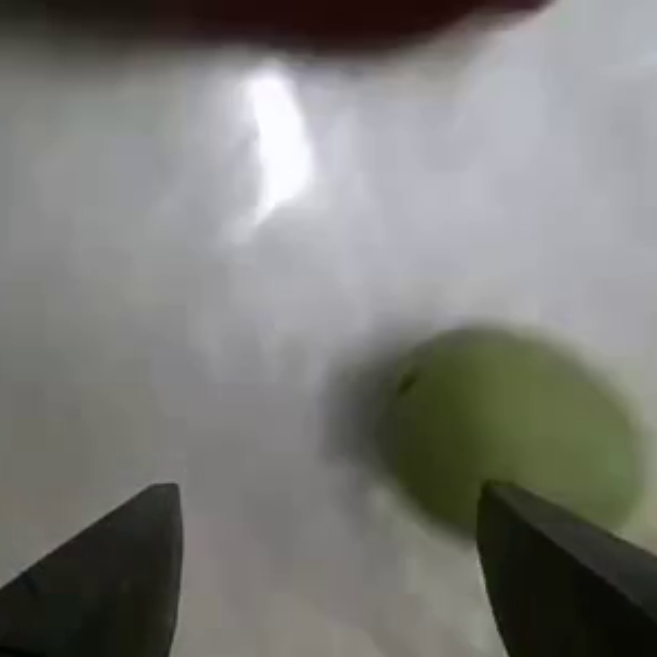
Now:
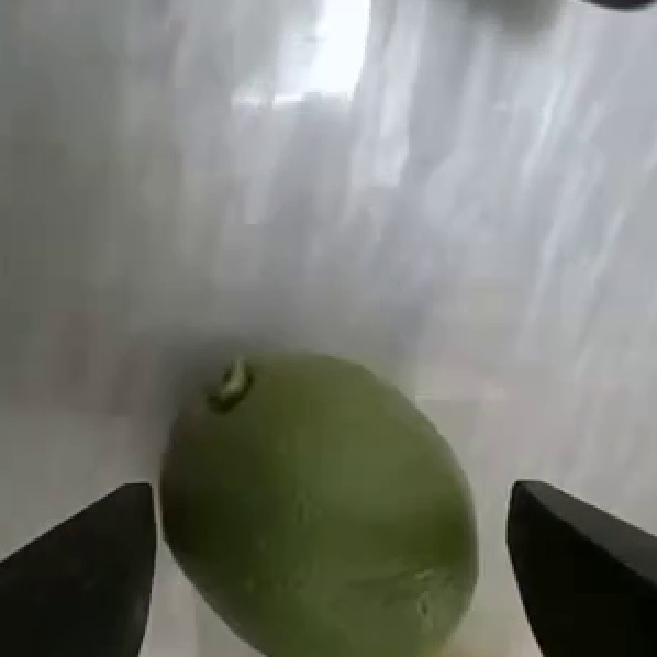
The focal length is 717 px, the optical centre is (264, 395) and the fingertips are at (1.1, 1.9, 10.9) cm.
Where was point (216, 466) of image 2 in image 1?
[423, 438]
